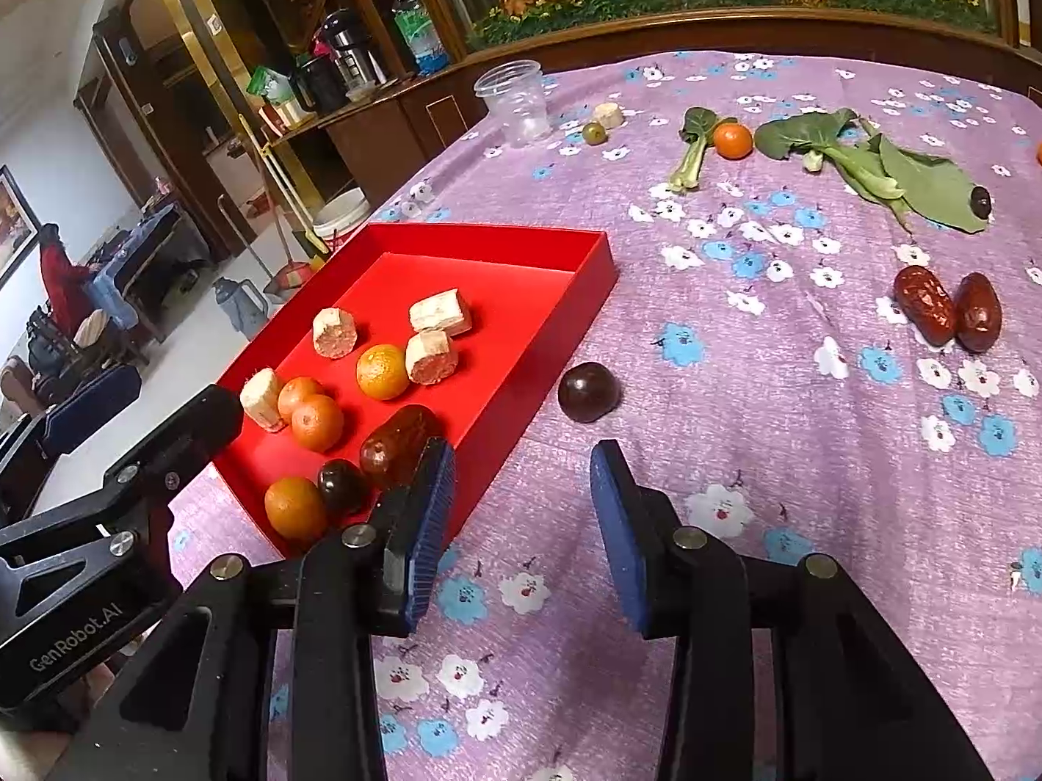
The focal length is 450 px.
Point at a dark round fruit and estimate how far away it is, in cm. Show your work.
Pixel: (589, 390)
Edges: (560, 408), (614, 376)
Apparent size = √((614 - 560)² + (408 - 376)²) = 63 px
True size ≈ 2.9 cm
Distance = focal length · true size / apparent size = 450 · 2.9 / 63 = 20.7 cm
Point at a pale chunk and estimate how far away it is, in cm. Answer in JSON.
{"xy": [609, 114], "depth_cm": 42.6}
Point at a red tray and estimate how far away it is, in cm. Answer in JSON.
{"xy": [585, 275], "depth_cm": 23.7}
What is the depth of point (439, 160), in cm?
50.9
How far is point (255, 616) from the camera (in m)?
0.058
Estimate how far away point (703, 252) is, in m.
0.257
